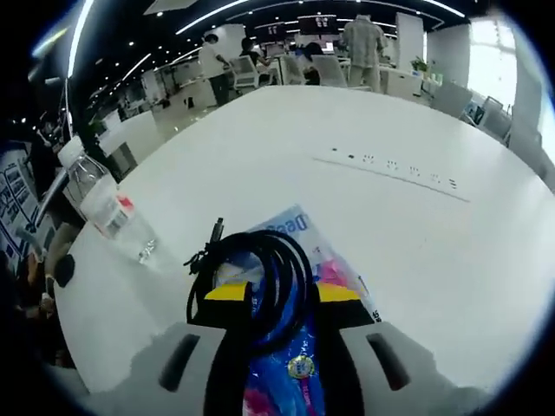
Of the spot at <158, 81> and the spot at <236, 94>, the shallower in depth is the spot at <236, 94>.
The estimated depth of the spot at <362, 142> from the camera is 0.31 m.
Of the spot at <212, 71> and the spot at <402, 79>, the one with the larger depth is the spot at <212, 71>.
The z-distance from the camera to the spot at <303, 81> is 1.88 m.
